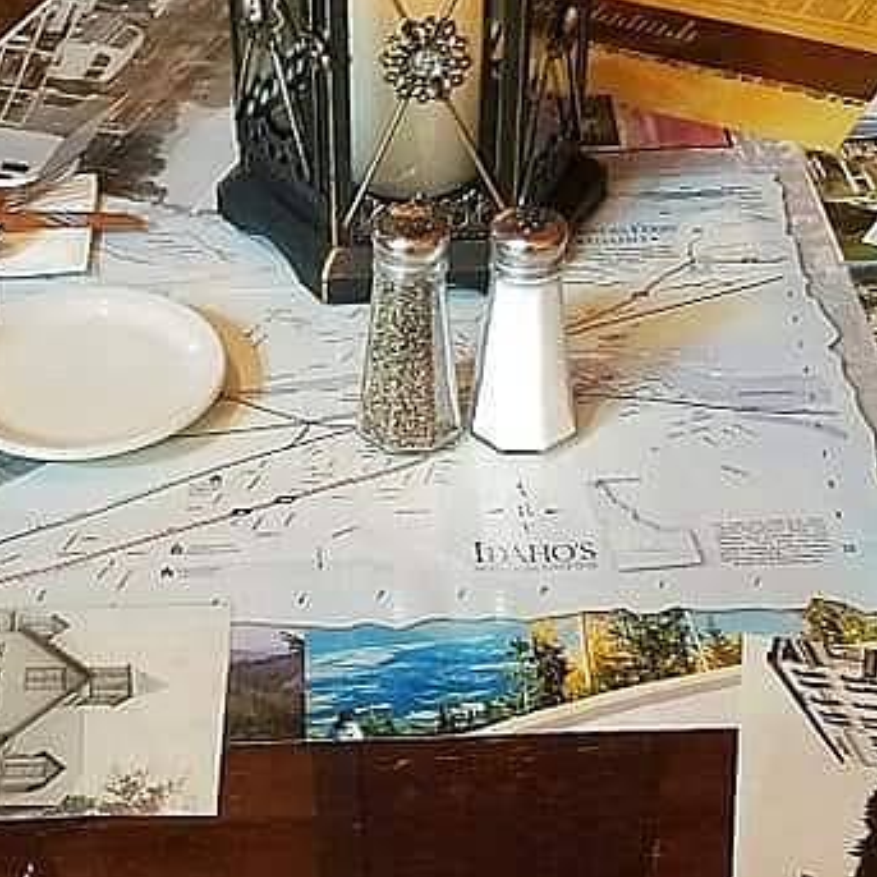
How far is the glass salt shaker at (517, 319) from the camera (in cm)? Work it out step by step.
Edge pixels: (522, 214), (522, 456)
Real span: about 11.8 cm
Span in pixels = 456 - 214 = 242 px
Focal length: about 2130 px
Depth = focal length * real span / span in pixels = 2130 * 11.8 / 242 = 103.9 cm
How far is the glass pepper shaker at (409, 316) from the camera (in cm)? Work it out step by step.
Edge pixels: (411, 204), (409, 457)
Real span: about 12.3 cm
Span in pixels = sqrt((411 - 409)^2 + (457 - 204)^2) = 253 px
Depth = focal length * real span / span in pixels = 2130 * 12.3 / 253 = 103.6 cm
